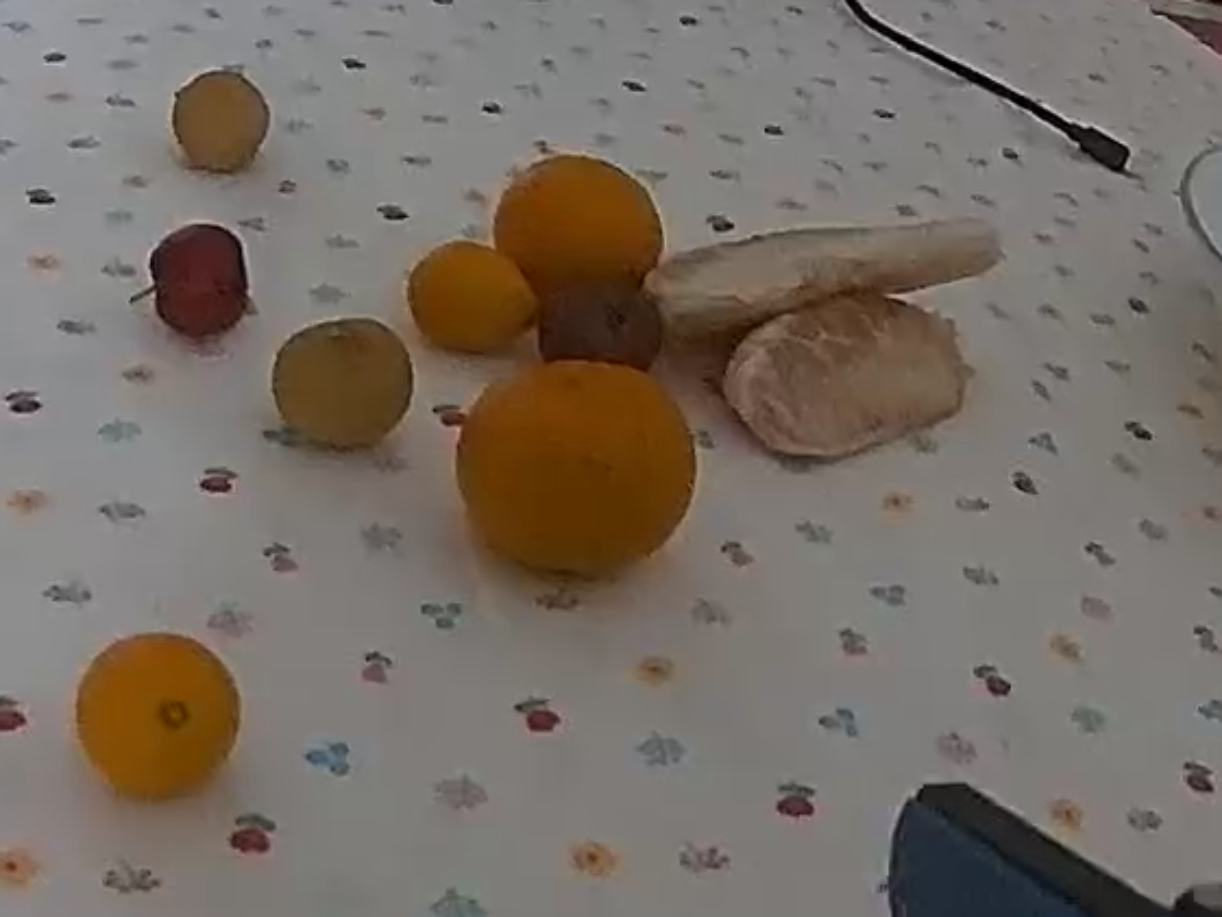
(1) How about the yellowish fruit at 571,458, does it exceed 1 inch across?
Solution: yes
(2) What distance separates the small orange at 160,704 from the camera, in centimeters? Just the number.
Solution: 23.2
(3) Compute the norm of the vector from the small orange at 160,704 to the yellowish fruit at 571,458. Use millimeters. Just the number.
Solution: 89
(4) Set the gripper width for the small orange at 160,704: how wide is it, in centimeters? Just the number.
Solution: 2.4
